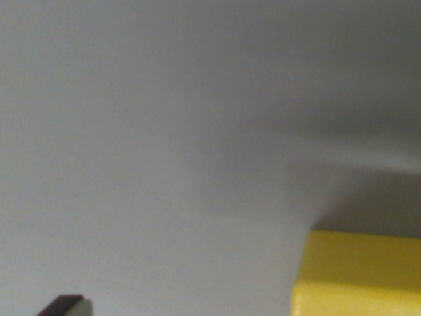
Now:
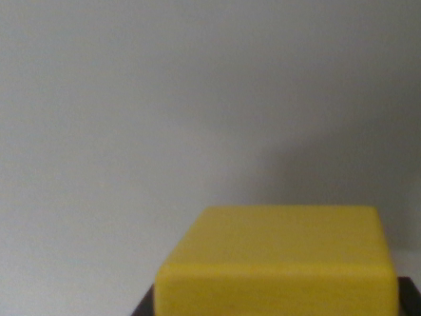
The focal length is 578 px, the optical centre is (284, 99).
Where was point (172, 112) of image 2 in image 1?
[250, 150]
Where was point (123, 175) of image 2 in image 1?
[206, 204]
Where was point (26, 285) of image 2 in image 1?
[117, 300]
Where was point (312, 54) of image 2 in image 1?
[374, 101]
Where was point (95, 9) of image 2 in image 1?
[185, 61]
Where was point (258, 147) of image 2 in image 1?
[325, 181]
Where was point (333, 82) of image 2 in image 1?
[392, 125]
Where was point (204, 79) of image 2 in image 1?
[279, 121]
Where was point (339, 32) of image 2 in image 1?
[398, 83]
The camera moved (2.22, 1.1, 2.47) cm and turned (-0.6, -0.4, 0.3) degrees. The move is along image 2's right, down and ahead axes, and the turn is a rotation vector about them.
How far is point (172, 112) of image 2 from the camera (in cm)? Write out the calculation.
Match in image 1: (250, 150)
Lens distortion: small
Without the rotation = (250, 150) rotated by (0.6, 0.4, -0.3) degrees = (254, 144)
Disparity in x = 254 - 172 = 82 px
Pixels from centre = 254 - 284 = -30 px
Depth = (focal length * move right - pixels from centre * move ahead) / disparity = (578 * 2.22 - (-30) * 2.47) / 82 = (1283.16 - (-74.1)) / 82 = 1357.26 / 82 = 16.6 cm
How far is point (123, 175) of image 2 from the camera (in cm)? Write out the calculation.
Match in image 1: (206, 204)
Lens distortion: small
Without the rotation = (206, 204) rotated by (0.6, 0.4, -0.3) degrees = (211, 198)
Disparity in x = 211 - 123 = 88 px
Pixels from centre = 211 - 284 = -73 px
Depth = (focal length * move right - pixels from centre * move ahead) / disparity = (578 * 2.22 - (-73) * 2.47) / 88 = (1283.16 - (-180.31)) / 88 = 1463.47 / 88 = 16.6 cm
